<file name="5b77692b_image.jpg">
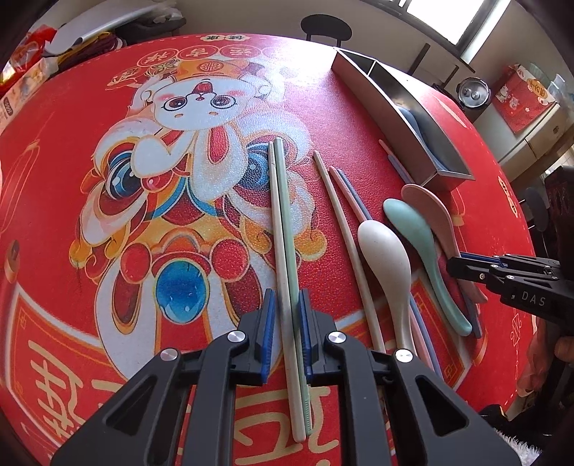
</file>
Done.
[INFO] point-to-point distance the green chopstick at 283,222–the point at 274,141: 8.2 centimeters.
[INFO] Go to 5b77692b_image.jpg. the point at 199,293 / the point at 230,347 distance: 6.0 centimeters.
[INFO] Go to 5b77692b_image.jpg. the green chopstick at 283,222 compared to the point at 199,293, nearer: The point at 199,293.
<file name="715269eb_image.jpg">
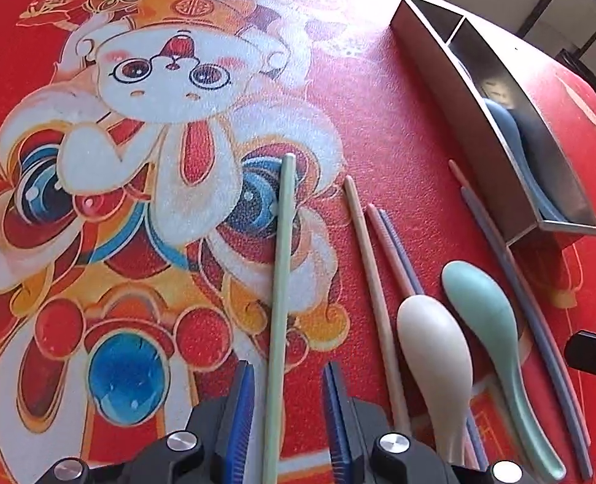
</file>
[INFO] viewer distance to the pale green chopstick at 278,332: 16.1 centimeters.
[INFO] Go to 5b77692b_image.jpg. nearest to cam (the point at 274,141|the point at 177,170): The point at 177,170.
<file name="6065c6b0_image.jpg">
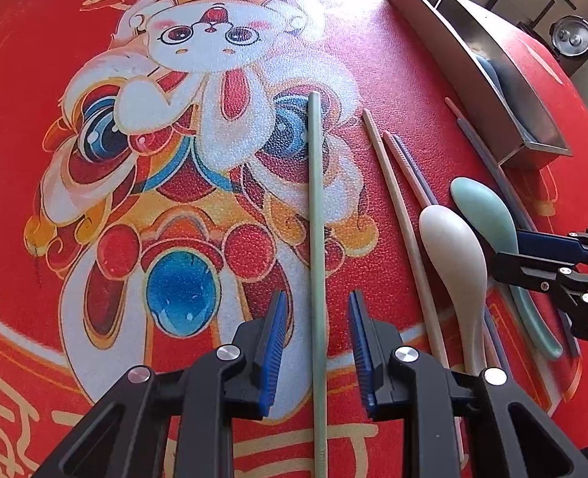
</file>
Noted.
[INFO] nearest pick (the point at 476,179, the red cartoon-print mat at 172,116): The red cartoon-print mat at 172,116.
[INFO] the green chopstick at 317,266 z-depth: 14.1 centimeters.
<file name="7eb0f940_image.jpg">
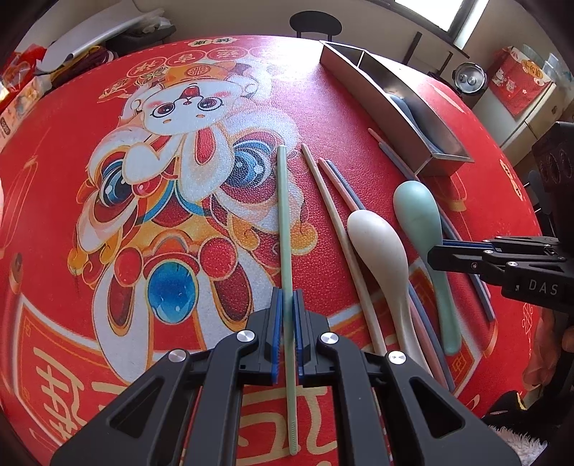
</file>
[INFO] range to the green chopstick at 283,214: 15.1 centimeters.
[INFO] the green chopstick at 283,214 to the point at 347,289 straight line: 6.6 centimeters.
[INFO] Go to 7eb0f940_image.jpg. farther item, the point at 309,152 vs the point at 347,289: The point at 309,152.
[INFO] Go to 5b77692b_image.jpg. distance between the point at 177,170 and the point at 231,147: 4.9 centimeters.
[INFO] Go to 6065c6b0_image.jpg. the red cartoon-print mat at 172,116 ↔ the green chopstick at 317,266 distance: 12.0 centimeters.
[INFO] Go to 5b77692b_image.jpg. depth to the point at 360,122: 22.9 centimeters.
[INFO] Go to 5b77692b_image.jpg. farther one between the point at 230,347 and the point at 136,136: The point at 136,136.
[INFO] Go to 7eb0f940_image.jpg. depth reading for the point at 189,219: 14.1 centimeters.
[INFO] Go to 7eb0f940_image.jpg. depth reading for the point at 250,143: 17.7 centimeters.
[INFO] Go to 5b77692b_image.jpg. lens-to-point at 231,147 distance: 17.1 centimeters.
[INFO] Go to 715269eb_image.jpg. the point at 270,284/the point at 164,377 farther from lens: The point at 270,284.
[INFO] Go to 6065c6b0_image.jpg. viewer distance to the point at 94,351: 10.8 centimeters.
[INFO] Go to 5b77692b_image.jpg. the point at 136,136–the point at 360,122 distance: 24.5 centimeters.
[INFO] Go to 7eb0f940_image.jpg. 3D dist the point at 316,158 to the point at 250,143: 5.8 centimeters.
